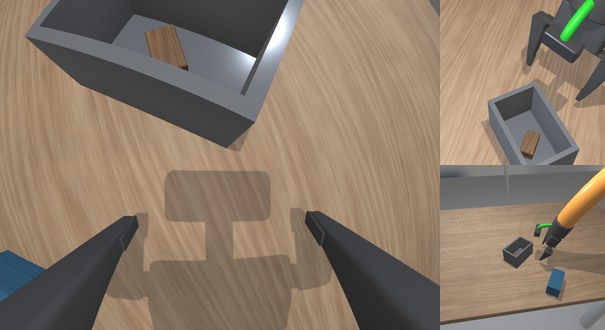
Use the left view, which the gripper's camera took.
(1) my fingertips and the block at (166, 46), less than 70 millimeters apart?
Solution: No.
